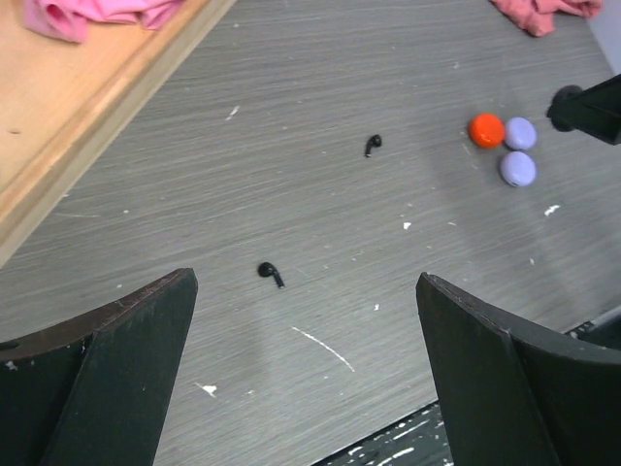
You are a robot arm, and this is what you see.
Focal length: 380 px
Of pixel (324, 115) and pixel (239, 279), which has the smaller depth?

pixel (239, 279)

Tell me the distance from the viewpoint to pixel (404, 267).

about 0.438 m

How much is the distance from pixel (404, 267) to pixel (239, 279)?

about 0.188 m

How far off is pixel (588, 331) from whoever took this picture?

about 0.484 m

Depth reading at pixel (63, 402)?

about 0.070 m

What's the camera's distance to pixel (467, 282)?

about 0.456 m

